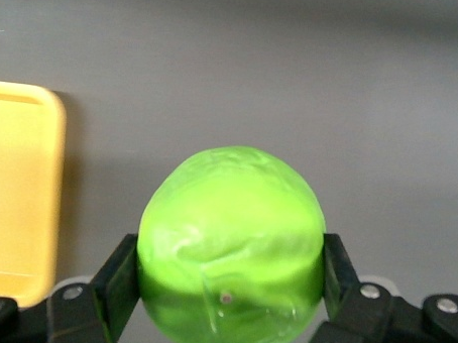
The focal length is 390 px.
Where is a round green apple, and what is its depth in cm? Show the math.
Position in the image: (232, 227)
Endpoints: (138, 252), (321, 252)
Apparent span = 321 − 138 = 183 px
Real span ≈ 6.5 cm
Depth = focal length × real span ÷ apparent span = 390 × 6.5 ÷ 183 = 13.9 cm
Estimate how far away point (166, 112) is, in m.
0.468
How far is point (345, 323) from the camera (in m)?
0.096
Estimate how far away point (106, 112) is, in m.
0.467
